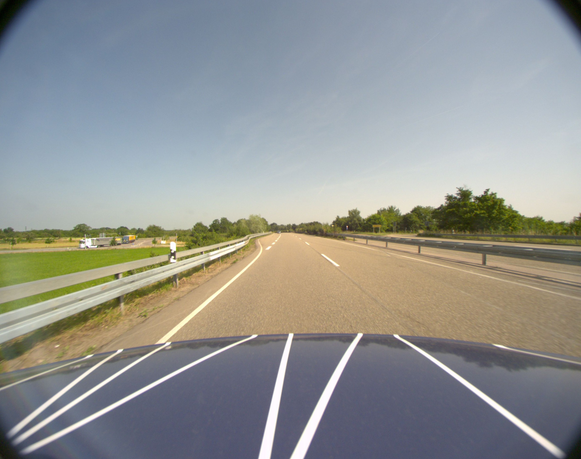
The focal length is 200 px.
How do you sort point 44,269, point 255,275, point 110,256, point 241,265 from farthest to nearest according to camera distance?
point 110,256 → point 44,269 → point 241,265 → point 255,275

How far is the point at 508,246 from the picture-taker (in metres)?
16.6

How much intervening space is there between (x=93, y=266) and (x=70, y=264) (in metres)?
8.43

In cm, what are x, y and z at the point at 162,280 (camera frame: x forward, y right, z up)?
(505, -316, -125)

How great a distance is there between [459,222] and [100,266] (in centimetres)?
6790

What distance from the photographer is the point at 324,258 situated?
11.1 m

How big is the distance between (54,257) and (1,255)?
20946 mm

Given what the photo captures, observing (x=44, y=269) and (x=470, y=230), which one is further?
(x=44, y=269)

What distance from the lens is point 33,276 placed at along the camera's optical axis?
105ft

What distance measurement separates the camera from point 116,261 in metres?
48.5

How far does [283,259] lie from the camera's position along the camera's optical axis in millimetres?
11200

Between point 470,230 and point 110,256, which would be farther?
point 110,256

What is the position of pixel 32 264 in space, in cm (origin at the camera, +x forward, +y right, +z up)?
(4524, -5697, -773)

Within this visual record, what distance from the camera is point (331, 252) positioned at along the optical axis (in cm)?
1403

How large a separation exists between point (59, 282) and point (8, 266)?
3017 centimetres

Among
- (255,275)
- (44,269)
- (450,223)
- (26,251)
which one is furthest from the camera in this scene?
(26,251)

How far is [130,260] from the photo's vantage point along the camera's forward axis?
162 ft

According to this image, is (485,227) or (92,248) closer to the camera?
(485,227)

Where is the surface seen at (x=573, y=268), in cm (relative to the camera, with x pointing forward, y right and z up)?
(517, 722, -100)

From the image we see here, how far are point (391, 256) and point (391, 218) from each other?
73.5 metres

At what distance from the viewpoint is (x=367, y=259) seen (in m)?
10.2

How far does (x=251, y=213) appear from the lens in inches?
2578

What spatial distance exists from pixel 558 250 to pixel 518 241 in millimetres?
8265
